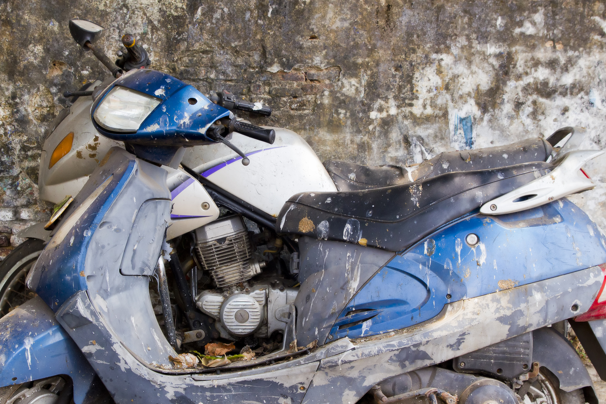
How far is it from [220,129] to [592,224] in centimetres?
143

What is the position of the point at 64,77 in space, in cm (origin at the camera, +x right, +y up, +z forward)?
(-120, 62, 333)

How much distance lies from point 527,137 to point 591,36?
0.58 meters

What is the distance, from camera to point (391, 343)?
2304 mm

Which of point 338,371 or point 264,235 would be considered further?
point 264,235

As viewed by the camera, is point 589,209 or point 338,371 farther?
point 589,209

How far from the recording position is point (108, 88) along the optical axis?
2.48 m

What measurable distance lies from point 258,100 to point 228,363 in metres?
1.47

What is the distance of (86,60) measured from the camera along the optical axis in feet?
10.9

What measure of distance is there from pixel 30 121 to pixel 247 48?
117 cm

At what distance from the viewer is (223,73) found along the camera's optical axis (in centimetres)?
337

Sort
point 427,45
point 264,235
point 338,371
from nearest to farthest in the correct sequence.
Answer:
point 338,371 → point 264,235 → point 427,45

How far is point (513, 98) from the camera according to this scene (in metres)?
3.45

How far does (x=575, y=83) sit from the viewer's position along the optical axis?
3446 mm

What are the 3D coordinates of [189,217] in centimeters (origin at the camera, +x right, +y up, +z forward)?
(-46, -6, 267)

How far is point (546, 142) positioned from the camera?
2.55 meters

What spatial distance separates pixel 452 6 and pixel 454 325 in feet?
5.87

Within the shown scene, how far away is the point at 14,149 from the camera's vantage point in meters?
3.37

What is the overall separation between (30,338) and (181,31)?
1.73m

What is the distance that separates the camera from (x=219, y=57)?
11.0 ft

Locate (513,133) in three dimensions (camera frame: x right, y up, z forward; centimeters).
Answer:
(109, 35, 347)

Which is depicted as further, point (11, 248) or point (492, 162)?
point (11, 248)

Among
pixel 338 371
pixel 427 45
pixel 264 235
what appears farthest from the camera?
pixel 427 45
